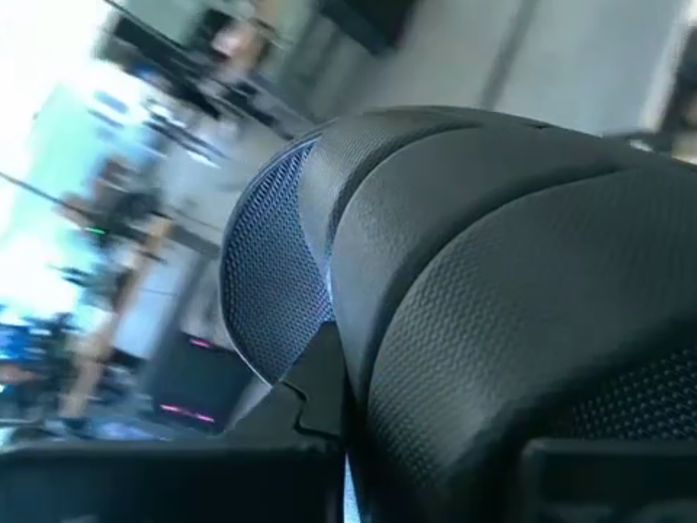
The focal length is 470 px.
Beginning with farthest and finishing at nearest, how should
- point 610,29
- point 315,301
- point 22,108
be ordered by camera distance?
point 22,108 > point 610,29 > point 315,301

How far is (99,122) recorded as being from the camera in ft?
10.397

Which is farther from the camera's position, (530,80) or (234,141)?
(234,141)

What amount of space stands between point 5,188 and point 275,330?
367.6 centimetres

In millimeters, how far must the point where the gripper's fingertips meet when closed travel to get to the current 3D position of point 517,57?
2627

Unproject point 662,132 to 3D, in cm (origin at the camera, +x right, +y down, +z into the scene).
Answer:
(34.2, -14.0, 53.1)

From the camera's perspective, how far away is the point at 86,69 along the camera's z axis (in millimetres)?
3106

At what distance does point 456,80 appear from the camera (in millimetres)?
2725

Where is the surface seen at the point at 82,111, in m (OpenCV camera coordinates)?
(-1.843, -1.039, 3.127)

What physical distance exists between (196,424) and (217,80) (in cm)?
238.2

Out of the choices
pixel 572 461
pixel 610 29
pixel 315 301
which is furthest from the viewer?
pixel 610 29

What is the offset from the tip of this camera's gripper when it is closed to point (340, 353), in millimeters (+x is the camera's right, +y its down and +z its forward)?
(-5, -3, -23)

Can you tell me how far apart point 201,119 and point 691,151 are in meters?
3.383

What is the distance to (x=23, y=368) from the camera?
2978mm

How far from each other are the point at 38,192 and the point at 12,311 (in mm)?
835

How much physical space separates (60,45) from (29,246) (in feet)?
4.493

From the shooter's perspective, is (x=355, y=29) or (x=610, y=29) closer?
(x=610, y=29)

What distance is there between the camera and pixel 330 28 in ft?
11.502

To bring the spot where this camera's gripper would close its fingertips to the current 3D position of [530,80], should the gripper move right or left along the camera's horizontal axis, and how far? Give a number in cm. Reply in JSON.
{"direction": "right", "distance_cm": 83.7}

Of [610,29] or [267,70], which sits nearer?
[610,29]

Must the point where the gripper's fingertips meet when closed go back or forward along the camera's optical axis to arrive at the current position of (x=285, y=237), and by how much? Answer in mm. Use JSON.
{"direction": "forward", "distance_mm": 29}

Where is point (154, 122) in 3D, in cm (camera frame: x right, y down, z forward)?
(-139.7, -99.8, 329.9)

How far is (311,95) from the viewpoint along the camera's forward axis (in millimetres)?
3530

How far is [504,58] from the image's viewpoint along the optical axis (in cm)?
245.3

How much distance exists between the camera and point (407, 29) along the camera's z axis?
3.509m

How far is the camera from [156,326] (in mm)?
3201

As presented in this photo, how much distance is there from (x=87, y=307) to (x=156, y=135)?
1.326m
